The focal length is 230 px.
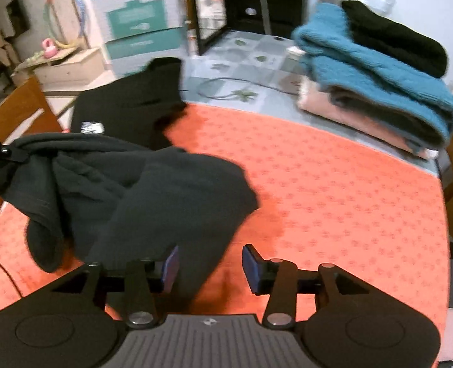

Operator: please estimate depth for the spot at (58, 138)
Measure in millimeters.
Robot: 231
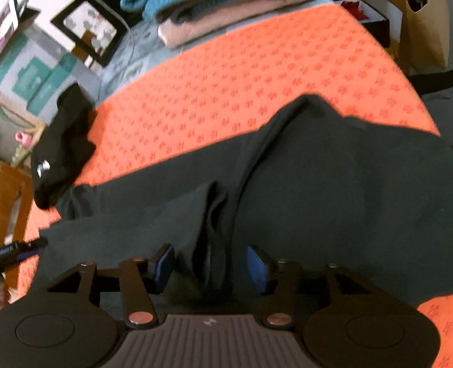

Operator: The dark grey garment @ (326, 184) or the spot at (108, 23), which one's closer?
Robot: dark grey garment @ (326, 184)
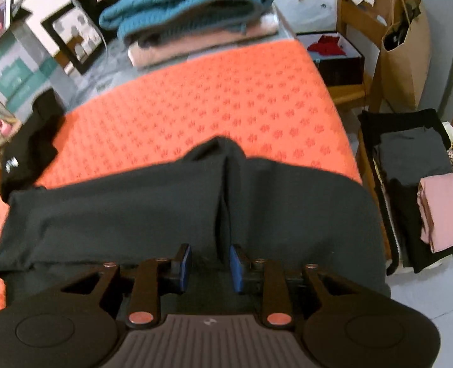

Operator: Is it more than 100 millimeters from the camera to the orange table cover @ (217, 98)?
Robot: Yes.
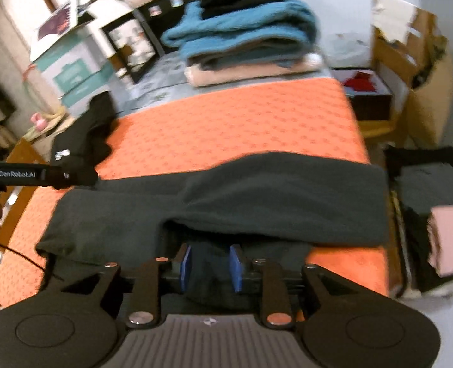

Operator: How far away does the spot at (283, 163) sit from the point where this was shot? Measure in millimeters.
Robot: 261
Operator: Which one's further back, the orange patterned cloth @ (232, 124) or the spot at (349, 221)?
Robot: orange patterned cloth @ (232, 124)
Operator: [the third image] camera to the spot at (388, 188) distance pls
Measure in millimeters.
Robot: 459
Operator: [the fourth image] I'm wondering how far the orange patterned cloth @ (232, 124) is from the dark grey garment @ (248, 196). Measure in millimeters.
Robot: 199
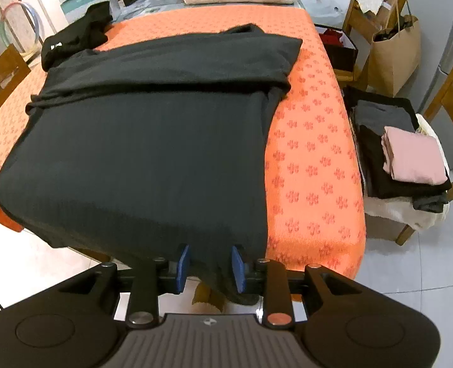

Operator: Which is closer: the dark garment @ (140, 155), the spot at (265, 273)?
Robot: spot at (265, 273)
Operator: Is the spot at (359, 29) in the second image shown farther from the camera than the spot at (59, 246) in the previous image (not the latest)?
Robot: No.
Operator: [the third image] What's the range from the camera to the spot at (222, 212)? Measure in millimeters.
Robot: 189
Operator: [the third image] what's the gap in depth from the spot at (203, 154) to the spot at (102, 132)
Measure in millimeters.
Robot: 138
